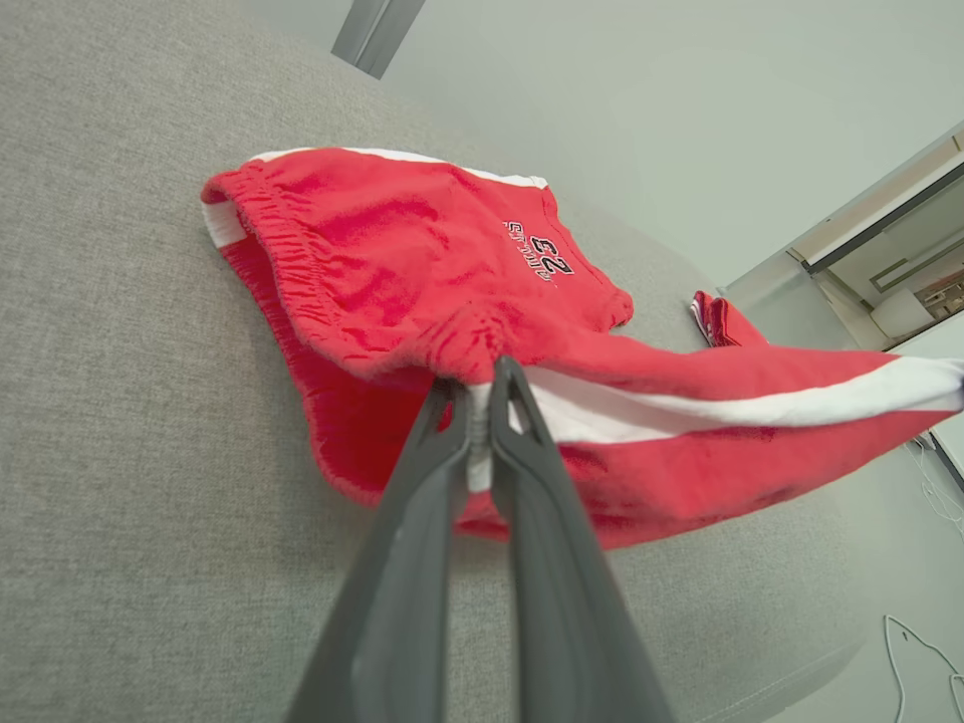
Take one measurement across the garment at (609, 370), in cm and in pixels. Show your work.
Actual span ≈ 30.1 cm
Edge pixels: (259, 304), (923, 430)
Apparent span = √((923 − 259)² + (430 − 304)²) = 676 px
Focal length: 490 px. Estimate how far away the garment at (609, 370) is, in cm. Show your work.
Distance from the camera = focal length × actual span ÷ apparent span = 490 × 30.1 ÷ 676 = 21.8 cm
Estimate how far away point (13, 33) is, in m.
0.202
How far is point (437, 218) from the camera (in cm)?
28.7
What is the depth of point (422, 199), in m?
0.272
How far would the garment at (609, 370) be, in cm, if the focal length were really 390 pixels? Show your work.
Distance from the camera = focal length × actual span ÷ apparent span = 390 × 30.1 ÷ 676 = 17.4 cm
